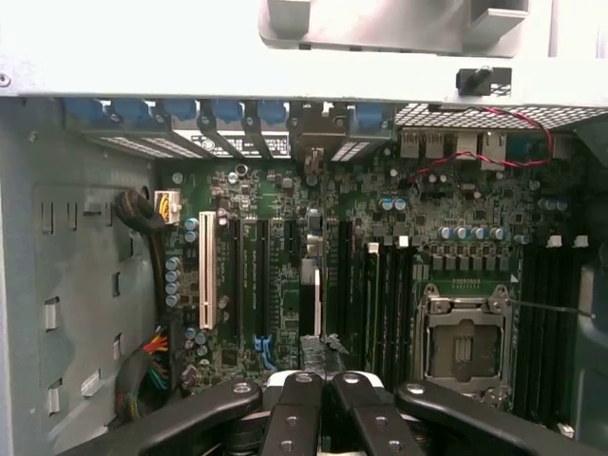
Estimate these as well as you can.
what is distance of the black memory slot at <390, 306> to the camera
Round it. 11 inches
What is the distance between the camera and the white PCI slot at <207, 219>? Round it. 11 inches
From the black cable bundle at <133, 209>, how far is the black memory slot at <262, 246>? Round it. 4 inches
